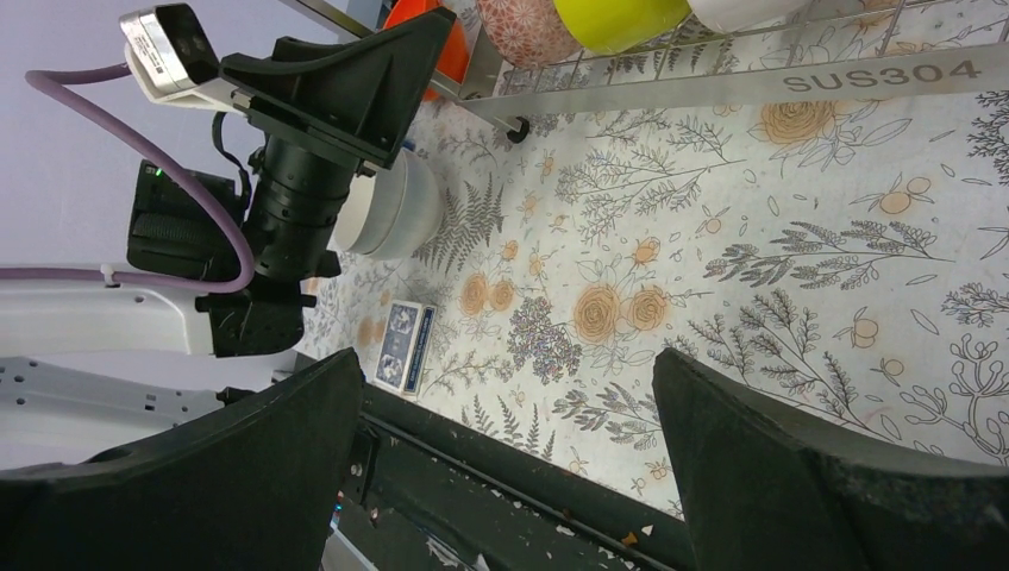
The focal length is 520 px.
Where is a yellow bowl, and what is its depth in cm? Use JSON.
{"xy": [610, 24], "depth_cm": 26.3}
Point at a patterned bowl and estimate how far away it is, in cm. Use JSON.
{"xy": [527, 32], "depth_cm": 30.0}
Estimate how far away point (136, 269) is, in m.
0.34
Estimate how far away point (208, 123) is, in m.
0.78
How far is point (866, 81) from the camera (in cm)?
23.9
